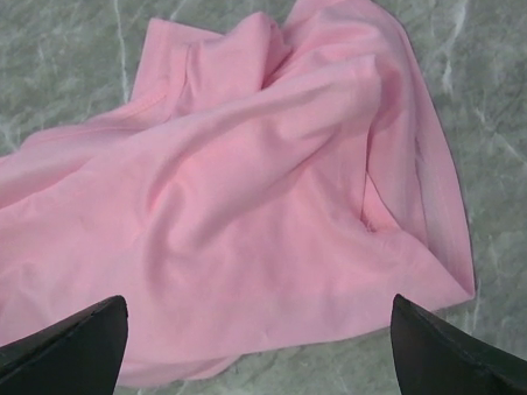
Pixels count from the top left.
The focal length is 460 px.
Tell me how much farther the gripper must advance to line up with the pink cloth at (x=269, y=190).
13.6 cm in the pointing direction.

